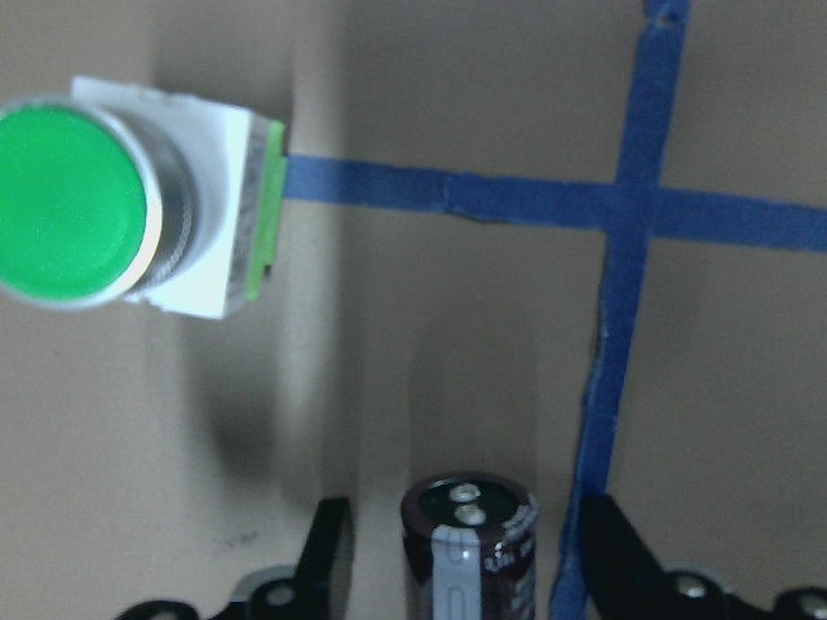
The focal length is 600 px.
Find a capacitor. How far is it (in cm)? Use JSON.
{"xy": [469, 522], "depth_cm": 12.5}
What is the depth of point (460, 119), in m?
0.131
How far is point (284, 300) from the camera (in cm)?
14.0
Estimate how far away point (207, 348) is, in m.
0.142
